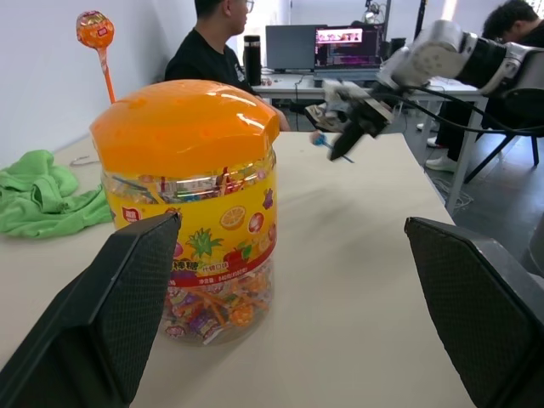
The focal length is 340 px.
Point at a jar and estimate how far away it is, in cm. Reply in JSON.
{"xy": [190, 196], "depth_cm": 21.5}
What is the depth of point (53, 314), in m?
0.058
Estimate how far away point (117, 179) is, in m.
0.227
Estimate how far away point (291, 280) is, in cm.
35.8
